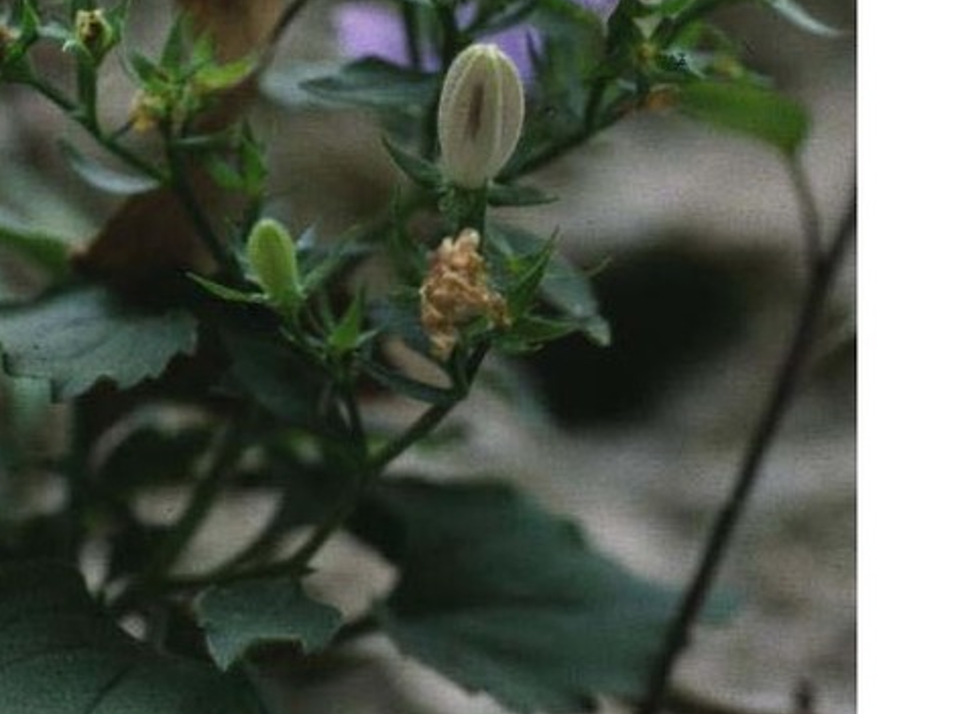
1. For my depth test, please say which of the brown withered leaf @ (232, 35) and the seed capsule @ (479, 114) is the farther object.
brown withered leaf
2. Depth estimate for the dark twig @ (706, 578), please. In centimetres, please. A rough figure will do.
30
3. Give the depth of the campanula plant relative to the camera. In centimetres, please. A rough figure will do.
29
